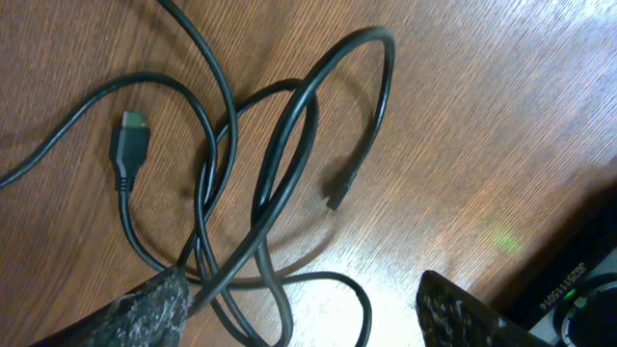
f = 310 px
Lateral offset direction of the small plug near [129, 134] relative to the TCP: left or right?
Confirmed: left.
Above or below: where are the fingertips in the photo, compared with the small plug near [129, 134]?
The fingertips appear below the small plug near [129, 134] in the photo.
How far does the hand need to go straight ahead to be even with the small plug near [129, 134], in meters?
Roughly 0.11 m ahead of the tips.
